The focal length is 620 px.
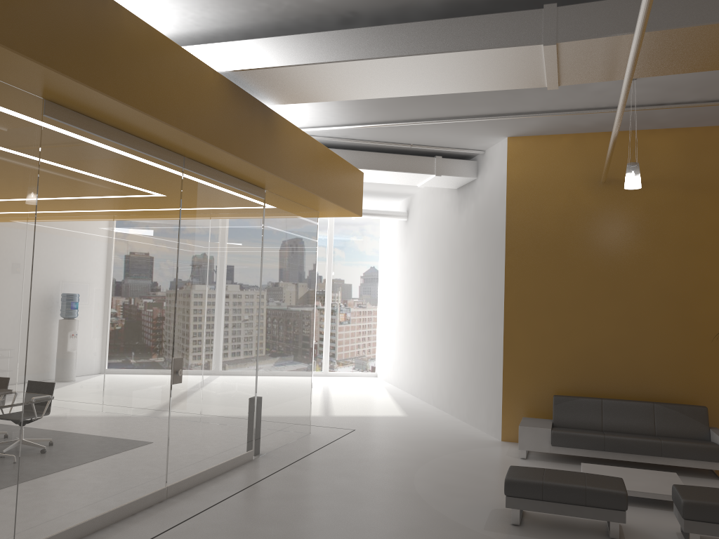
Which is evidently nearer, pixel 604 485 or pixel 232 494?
pixel 604 485

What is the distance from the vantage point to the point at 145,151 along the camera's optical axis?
5.52 meters

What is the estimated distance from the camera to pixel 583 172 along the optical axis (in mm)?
8960

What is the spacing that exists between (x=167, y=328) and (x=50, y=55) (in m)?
2.75

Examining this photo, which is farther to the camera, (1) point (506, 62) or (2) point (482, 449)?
(2) point (482, 449)

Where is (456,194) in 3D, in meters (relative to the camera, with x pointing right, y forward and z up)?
(1.78, 11.40, 1.38)

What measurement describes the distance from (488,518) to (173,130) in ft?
14.4

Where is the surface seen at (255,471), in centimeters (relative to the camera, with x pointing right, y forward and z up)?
(-116, 697, -226)

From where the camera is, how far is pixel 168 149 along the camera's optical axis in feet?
19.1

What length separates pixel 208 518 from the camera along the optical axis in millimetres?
5399

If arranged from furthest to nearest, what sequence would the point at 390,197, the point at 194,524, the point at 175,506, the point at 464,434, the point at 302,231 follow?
the point at 390,197
the point at 464,434
the point at 302,231
the point at 175,506
the point at 194,524

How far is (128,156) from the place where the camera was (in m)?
5.33

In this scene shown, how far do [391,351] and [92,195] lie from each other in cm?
1132

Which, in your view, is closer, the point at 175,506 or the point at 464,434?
the point at 175,506

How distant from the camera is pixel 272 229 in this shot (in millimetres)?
7879

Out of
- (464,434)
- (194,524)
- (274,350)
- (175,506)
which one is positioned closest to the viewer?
(194,524)

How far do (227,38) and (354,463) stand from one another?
497cm

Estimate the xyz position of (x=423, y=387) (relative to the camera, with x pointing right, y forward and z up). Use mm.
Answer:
(1322, 12816, -2421)

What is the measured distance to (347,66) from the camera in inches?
221

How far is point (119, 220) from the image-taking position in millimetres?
5225

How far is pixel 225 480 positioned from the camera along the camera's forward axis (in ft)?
21.6

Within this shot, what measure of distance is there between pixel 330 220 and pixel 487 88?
36.4 feet

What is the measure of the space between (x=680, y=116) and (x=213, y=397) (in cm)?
680
